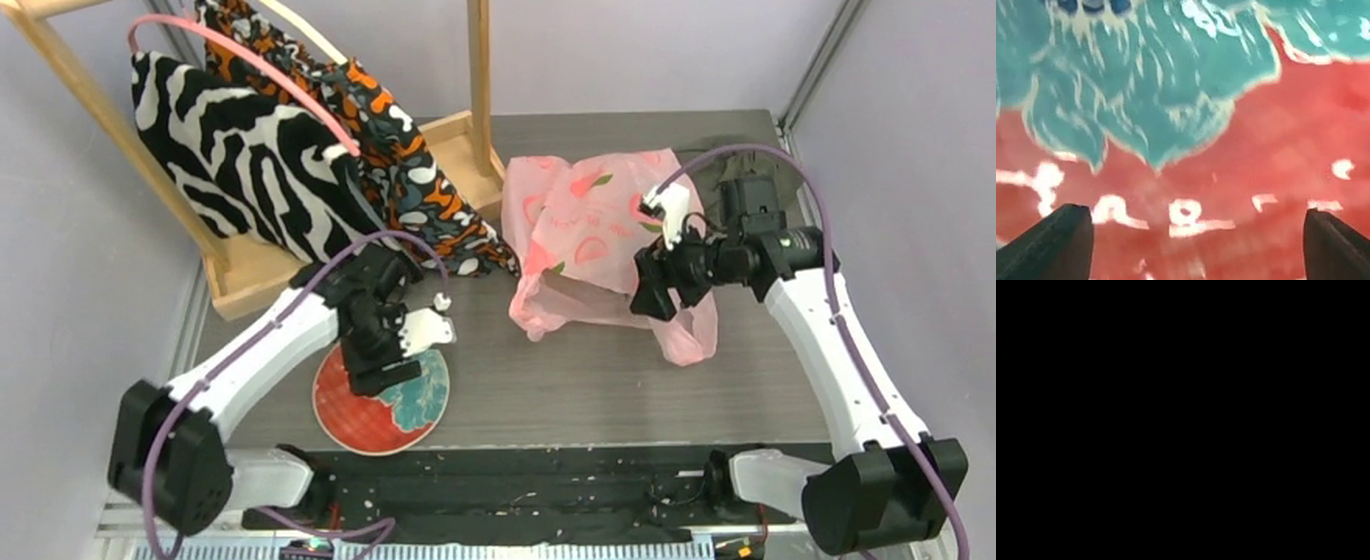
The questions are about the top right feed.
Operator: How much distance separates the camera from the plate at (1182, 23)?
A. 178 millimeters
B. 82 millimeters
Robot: A
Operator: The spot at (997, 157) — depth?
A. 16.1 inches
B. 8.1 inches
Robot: B
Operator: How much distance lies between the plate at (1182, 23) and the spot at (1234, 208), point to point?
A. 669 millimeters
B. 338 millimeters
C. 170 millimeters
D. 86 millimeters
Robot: D
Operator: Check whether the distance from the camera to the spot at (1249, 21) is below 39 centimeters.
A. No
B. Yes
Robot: B
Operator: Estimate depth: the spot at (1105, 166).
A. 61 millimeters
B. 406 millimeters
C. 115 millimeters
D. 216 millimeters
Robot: D
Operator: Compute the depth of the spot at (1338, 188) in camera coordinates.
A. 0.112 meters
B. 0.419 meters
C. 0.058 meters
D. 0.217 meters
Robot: D
